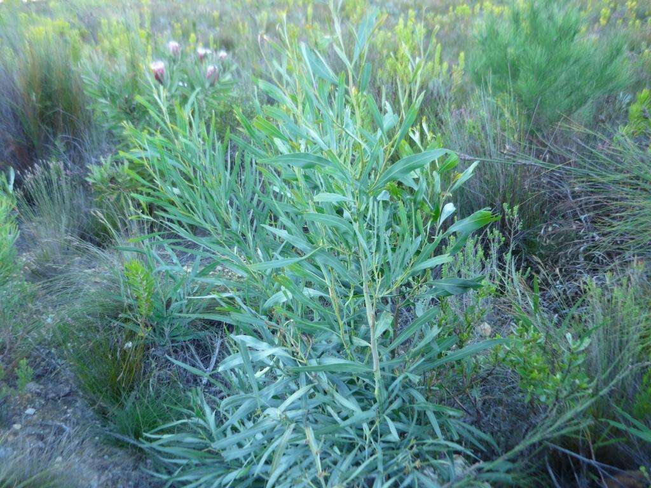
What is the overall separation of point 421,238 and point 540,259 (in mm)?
1189

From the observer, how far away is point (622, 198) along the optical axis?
239cm

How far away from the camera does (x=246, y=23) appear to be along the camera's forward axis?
7109 millimetres

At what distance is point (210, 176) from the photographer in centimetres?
165

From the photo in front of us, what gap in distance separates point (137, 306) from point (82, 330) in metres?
0.22

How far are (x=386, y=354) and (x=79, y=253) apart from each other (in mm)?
1825

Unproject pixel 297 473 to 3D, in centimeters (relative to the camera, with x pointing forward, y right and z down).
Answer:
(134, -7, 58)

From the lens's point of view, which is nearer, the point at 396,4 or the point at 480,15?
the point at 480,15

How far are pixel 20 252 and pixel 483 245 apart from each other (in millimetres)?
2283

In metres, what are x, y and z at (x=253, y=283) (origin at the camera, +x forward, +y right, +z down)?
(1.66, -0.22, 0.12)

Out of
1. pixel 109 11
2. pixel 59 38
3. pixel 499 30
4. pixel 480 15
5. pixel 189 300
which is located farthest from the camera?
pixel 109 11

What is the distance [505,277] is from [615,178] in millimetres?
624

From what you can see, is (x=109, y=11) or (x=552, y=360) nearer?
(x=552, y=360)

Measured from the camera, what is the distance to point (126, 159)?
9.54 ft

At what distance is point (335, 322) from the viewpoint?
1508mm

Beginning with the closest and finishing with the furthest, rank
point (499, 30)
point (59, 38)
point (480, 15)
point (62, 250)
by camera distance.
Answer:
point (62, 250), point (499, 30), point (59, 38), point (480, 15)

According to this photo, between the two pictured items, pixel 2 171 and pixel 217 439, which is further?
pixel 2 171

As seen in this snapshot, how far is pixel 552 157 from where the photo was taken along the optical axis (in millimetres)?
2666

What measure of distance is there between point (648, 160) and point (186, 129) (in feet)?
6.14

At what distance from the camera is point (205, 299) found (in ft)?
7.34

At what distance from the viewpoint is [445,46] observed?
6.07m

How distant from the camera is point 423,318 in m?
1.40

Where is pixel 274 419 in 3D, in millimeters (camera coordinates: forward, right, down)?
(1407, -135, 463)
